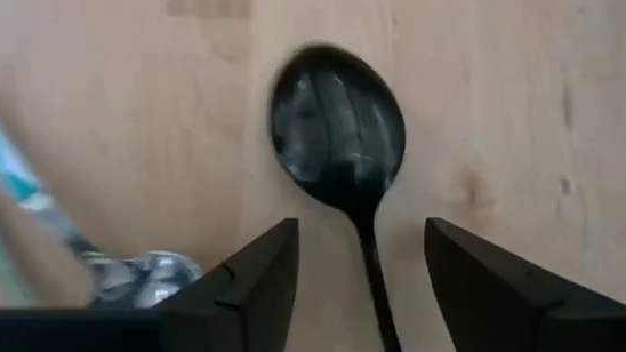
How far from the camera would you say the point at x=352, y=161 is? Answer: 10.6 centimeters
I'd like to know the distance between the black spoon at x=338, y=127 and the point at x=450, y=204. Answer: 4.4 centimeters
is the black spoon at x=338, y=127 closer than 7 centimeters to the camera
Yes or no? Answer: No
